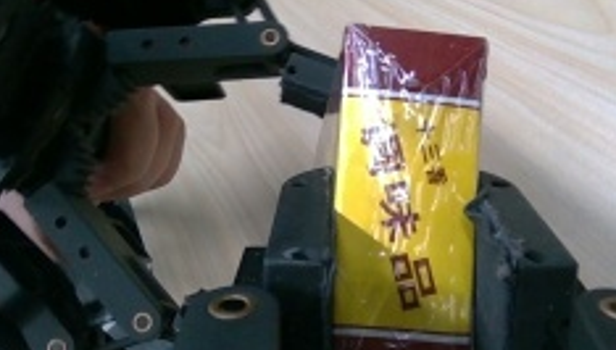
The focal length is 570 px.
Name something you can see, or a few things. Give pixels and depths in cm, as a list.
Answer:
- box (404,211): 9.0 cm

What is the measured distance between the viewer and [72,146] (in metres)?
0.159

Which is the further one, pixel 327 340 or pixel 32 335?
pixel 32 335

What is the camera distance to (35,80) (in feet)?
0.504

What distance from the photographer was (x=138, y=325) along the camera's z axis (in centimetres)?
14.7

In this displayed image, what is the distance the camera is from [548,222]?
0.203 meters

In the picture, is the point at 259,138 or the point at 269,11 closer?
the point at 269,11

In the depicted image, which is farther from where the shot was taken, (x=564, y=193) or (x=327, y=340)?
(x=564, y=193)

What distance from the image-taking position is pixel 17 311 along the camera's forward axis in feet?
0.475

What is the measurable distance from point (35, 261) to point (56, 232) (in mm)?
10

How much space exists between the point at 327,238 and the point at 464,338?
0.028 m

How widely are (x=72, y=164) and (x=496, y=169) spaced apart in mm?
157

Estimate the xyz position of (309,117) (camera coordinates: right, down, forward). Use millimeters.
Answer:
(1, -31, 310)

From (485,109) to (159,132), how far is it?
0.453 ft

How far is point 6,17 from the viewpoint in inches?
5.72

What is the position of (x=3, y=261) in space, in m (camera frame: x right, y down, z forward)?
(-0.076, 0.022, 0.147)

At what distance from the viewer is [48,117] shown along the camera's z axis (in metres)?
0.152

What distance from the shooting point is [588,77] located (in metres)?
0.228
